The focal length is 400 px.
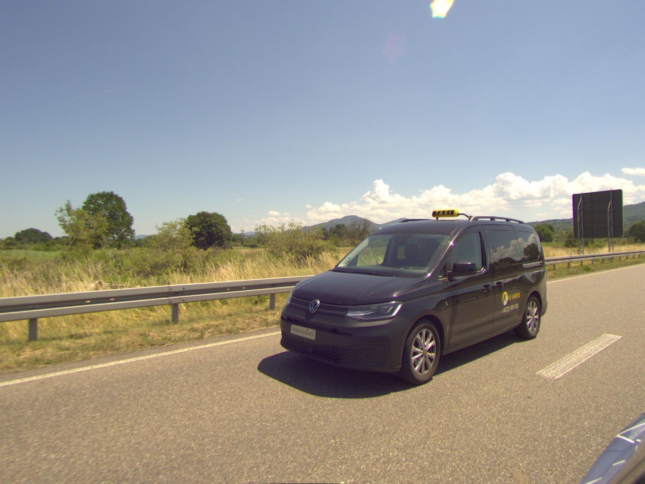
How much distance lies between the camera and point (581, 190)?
107ft

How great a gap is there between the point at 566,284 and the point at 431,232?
33.6ft

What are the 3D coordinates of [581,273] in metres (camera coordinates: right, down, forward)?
(10.99, 1.28, 17.44)

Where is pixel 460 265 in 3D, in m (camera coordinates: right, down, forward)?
(1.63, 0.27, 4.78)

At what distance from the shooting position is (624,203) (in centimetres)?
3057

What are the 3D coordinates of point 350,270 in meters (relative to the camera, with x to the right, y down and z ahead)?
(0.37, 0.36, 5.32)

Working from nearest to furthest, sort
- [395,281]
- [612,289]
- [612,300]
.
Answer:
[395,281], [612,300], [612,289]

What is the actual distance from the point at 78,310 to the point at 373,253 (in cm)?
438

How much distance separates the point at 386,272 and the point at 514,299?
6.80 feet

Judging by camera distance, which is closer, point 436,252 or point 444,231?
point 444,231

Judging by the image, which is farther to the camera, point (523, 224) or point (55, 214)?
point (55, 214)

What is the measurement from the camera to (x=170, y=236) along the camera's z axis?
2757 cm

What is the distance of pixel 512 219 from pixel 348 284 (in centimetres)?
313

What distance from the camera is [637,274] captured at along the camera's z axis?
56.0ft

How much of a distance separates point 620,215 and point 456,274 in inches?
1305

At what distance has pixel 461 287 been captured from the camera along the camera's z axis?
4.85 m

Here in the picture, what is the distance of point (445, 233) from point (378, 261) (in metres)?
1.00

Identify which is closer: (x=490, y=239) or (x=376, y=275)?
(x=376, y=275)

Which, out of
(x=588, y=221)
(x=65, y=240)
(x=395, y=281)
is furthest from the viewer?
(x=65, y=240)

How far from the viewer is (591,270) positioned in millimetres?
18773

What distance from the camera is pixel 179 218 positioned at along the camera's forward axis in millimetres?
29399

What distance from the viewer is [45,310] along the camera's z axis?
5.36 metres

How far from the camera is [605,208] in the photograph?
3147 centimetres
